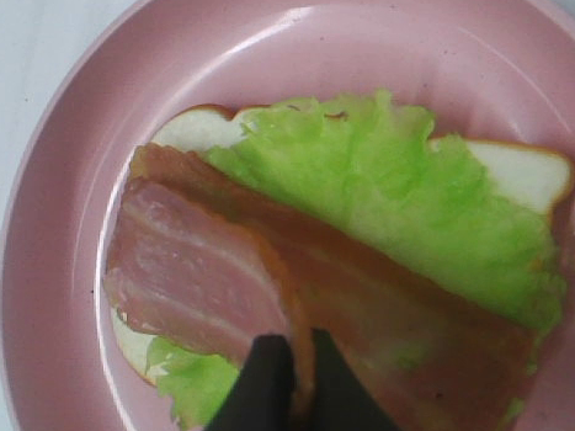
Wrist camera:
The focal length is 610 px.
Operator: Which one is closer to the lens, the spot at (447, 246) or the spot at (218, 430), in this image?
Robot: The spot at (218, 430) is in front.
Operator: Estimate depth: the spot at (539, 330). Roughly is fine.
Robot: Depth: 15 centimeters.
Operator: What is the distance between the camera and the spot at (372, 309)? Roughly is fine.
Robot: That's 16 centimeters.
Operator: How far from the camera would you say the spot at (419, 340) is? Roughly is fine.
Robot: Around 16 centimeters.
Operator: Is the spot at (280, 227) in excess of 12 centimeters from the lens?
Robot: yes
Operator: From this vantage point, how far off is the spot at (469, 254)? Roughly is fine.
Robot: Looks like 16 centimeters.
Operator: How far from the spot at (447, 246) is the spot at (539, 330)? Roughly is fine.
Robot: Around 3 centimeters, point to point.
